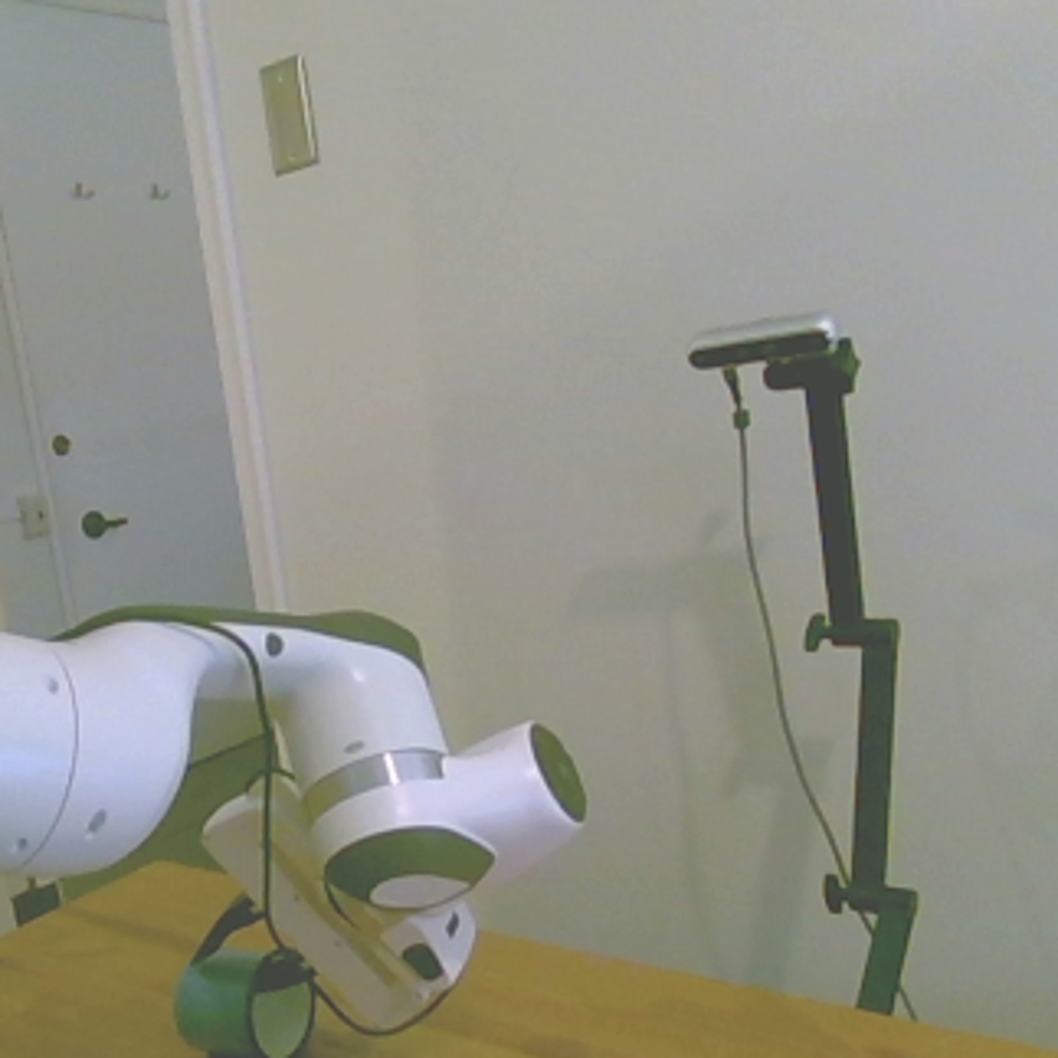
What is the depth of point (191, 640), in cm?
65.7
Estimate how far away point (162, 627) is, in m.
0.647
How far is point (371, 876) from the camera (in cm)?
73.2
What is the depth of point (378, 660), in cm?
77.2
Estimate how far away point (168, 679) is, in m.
0.610
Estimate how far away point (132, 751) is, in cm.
56.3
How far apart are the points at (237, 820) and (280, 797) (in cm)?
3.5
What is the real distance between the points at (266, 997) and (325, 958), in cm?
7.8
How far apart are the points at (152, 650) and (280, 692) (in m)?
0.159
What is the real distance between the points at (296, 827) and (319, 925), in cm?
7.9
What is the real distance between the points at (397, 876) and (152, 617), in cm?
20.4
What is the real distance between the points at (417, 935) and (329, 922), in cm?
7.6
